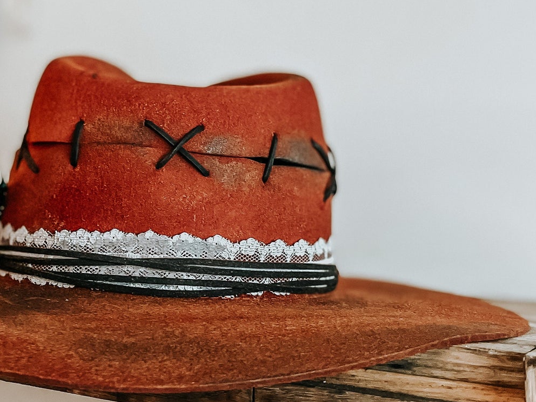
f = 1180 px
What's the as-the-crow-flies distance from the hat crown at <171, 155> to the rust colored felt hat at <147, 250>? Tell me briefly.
Best guess: 4.8cm.
